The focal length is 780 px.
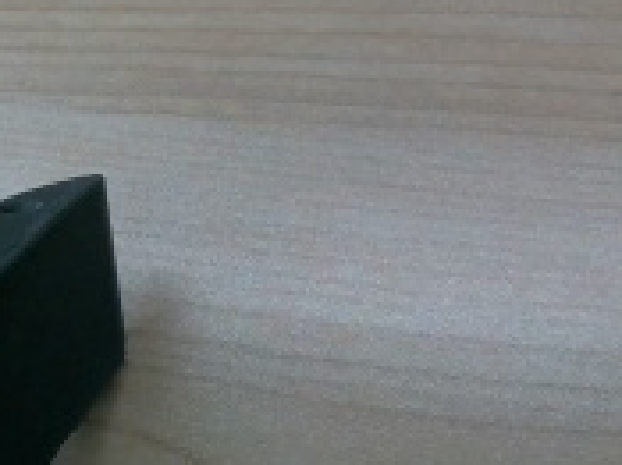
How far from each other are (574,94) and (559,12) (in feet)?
0.051

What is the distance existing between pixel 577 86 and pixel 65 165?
0.249 ft

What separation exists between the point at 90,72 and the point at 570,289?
77 mm

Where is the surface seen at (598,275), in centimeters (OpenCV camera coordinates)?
(3.9, 0.6, 10.1)

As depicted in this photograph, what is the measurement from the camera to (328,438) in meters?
0.097

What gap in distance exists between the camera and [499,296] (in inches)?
4.00

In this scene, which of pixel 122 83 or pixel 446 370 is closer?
pixel 446 370

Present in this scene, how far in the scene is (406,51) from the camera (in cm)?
11.7

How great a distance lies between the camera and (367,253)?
0.106 metres

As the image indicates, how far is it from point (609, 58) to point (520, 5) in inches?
0.66

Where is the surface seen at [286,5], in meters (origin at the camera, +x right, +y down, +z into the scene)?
(-0.004, -0.036, 0.122)

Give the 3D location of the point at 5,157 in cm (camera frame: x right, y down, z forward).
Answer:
(-4.3, -1.1, 11.6)

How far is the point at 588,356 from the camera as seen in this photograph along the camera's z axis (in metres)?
0.098

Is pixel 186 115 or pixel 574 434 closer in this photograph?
pixel 574 434

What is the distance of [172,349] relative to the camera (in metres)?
0.103

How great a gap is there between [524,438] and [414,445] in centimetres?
1.4

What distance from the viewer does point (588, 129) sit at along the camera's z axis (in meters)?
0.109

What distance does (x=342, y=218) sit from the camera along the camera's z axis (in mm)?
108

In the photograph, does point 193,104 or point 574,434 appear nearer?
point 574,434

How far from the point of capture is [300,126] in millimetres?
114

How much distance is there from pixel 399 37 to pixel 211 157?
0.113 ft
